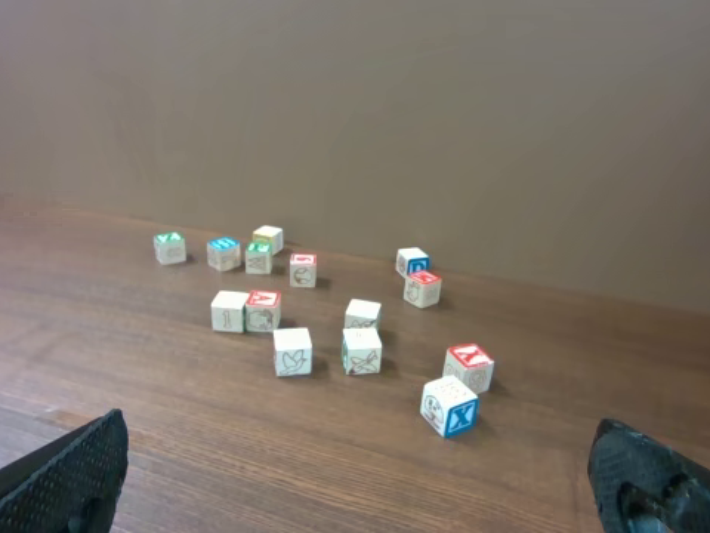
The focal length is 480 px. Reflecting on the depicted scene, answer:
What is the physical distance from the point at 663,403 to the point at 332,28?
51.4 centimetres

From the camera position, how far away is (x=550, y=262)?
1.958ft

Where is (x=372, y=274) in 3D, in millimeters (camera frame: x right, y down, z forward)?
(22, 10, 605)

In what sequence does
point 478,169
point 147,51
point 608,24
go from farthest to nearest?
1. point 147,51
2. point 478,169
3. point 608,24

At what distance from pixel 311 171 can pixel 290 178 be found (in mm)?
32

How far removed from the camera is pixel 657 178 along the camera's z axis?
1.727ft

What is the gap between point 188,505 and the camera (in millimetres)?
294

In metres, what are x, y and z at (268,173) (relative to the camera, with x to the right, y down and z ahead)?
(-0.117, -0.125, 0.652)

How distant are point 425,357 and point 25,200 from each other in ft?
2.347

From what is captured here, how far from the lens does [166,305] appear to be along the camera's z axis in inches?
19.97

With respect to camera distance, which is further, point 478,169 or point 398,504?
point 478,169

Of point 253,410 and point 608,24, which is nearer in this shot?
point 253,410

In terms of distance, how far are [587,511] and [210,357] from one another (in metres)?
0.316

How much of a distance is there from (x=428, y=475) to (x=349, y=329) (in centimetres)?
14.5

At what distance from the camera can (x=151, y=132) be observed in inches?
26.59

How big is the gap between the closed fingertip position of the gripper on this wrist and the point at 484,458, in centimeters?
28.4

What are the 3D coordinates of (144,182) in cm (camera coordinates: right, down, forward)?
(-31.2, -12.4, 71.1)

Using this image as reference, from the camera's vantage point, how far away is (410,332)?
0.490 m

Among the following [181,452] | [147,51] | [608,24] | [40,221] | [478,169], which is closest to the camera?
[181,452]

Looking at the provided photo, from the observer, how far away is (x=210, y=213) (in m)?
0.702

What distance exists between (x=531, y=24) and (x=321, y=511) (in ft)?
1.644

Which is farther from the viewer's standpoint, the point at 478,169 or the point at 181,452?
the point at 478,169

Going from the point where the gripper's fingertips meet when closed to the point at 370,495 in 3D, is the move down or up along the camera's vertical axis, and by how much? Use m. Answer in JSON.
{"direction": "down", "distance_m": 0.113}

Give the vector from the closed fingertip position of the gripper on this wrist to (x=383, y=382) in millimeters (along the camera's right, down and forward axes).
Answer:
(24, 65, 318)

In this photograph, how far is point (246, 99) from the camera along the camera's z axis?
61.9 cm

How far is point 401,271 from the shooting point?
1.992 feet

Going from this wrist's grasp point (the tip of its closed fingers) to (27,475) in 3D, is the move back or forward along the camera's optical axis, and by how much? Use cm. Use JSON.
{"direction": "back", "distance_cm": 2.7}
